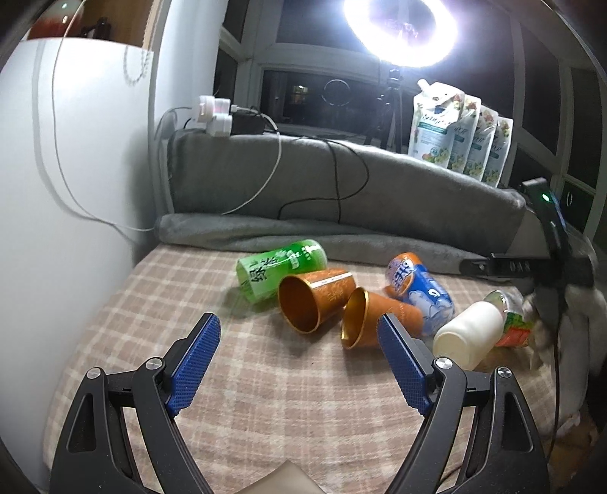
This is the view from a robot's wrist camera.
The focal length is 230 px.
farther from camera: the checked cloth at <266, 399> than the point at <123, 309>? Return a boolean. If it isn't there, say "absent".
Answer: False
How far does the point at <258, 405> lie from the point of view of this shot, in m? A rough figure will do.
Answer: 0.18
